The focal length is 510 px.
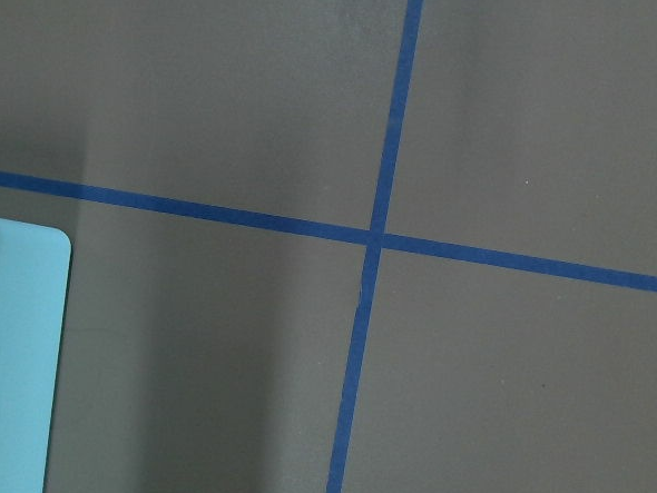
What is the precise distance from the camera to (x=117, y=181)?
0.35m

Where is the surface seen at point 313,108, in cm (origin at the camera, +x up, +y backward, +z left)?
(9.2, -34.4, 1.0)

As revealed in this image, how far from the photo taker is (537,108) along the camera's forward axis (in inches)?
13.44

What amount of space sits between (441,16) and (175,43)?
178mm

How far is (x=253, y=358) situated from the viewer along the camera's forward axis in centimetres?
34.8

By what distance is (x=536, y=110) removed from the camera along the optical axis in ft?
1.12

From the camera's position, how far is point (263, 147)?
34.5 cm

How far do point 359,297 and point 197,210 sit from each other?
0.406 feet

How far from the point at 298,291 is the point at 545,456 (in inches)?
7.85

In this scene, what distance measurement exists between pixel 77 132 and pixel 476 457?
0.35 meters

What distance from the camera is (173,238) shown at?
1.138ft

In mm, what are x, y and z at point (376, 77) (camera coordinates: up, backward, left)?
(113, -343, -32)

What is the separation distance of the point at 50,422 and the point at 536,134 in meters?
0.38

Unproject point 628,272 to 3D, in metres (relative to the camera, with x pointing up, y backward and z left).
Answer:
(-0.017, -0.343, -0.199)

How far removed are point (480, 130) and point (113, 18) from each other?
258 mm

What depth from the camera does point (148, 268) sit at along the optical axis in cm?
34.7

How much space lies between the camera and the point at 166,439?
1.150ft

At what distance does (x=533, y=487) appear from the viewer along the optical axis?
0.35m
